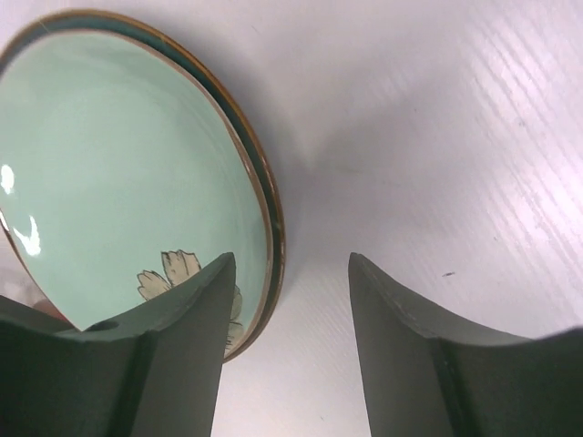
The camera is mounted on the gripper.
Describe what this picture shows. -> Two dark gripper fingers are open above a pale surface, next to a stack of pale green, brown-rimmed dishes.
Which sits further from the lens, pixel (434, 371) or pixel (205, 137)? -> pixel (205, 137)
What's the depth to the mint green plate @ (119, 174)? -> roughly 20.7 cm
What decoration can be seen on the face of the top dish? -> It has a brownish leaf or flower petal design near its edge.
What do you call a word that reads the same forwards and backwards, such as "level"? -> It is called a palindrome.
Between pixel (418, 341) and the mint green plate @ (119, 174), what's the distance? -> roughly 19.5 cm
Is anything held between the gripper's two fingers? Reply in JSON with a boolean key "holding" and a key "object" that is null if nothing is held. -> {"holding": false, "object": null}
